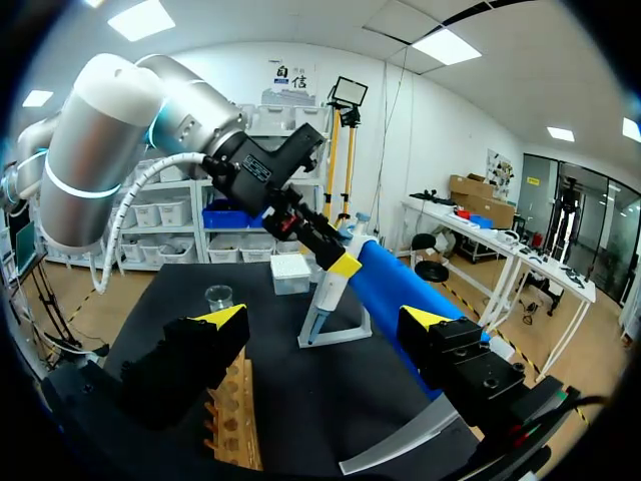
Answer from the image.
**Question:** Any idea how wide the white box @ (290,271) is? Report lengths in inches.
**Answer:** 4.0

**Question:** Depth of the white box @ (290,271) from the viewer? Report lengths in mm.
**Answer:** 579

